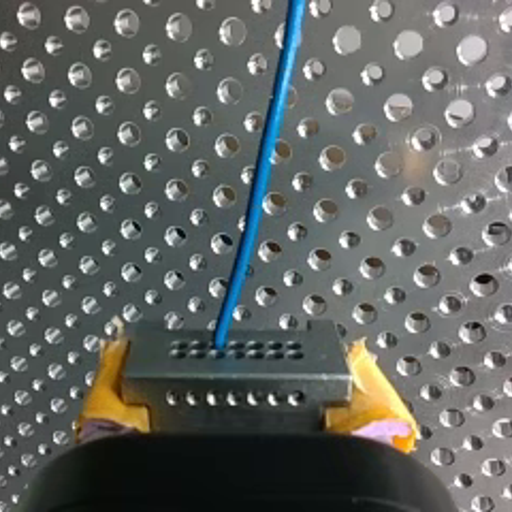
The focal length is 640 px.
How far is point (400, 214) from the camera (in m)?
0.236
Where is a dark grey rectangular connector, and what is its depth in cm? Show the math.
Location: (257, 387)
Opposite edges: (124, 380), (348, 375)
Apparent size = √((348 - 124)² + (380 - 375)²) = 224 px
Real size ≈ 4.0 cm
Depth = focal length × real size / apparent size = 640 × 4.0 / 224 = 11.4 cm
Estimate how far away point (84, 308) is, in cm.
29.3
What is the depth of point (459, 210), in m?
0.230
